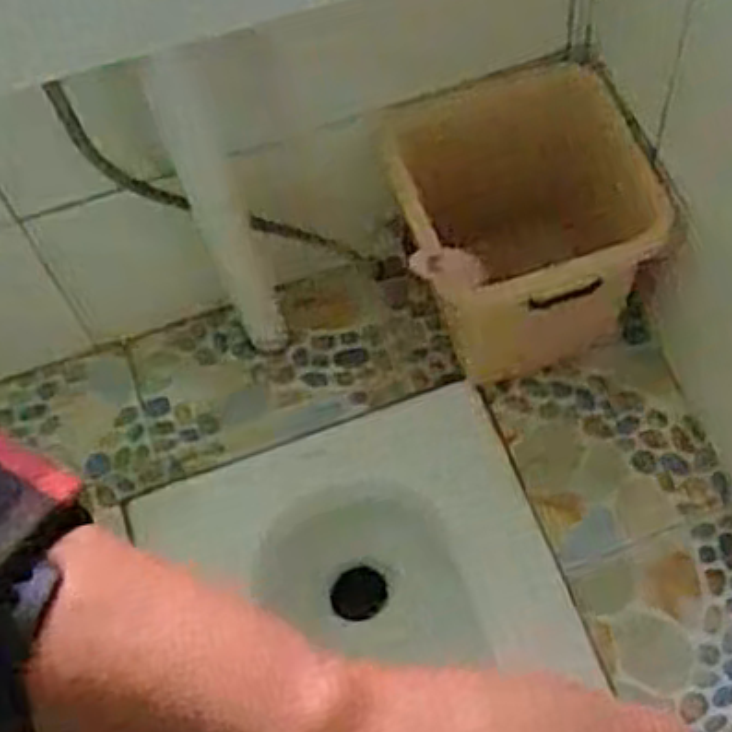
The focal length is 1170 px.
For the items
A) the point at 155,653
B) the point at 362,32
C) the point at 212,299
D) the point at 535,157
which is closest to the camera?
the point at 155,653

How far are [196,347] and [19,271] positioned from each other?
217mm

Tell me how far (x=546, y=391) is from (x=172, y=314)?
1.499 ft

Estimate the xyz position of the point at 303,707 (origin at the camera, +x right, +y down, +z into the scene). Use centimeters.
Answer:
(-1.5, 8.7, 30.6)

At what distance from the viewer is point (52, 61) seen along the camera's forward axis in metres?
0.988

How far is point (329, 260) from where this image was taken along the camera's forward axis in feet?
4.608

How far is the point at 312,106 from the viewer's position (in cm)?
122.4

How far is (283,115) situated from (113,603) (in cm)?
96.2

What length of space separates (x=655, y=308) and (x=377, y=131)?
41.2 cm

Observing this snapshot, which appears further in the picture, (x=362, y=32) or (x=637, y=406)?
(x=637, y=406)

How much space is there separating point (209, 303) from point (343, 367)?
17.7cm

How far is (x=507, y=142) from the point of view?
4.229 ft

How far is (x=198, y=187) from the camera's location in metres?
1.295

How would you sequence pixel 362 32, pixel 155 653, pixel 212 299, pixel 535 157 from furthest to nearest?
pixel 212 299, pixel 535 157, pixel 362 32, pixel 155 653

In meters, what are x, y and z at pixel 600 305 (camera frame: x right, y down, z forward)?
(0.285, -0.074, 1.405)

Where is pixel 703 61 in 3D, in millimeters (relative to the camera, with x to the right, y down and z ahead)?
(374, -338, 1257)

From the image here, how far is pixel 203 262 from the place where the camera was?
54.51 inches

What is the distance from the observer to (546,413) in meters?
1.383

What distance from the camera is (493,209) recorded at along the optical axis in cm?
133.3

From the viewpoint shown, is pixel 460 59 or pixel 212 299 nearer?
pixel 460 59

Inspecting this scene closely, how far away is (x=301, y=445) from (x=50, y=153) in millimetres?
478

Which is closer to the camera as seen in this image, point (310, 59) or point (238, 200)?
point (310, 59)

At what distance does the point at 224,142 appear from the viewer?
125.1 cm
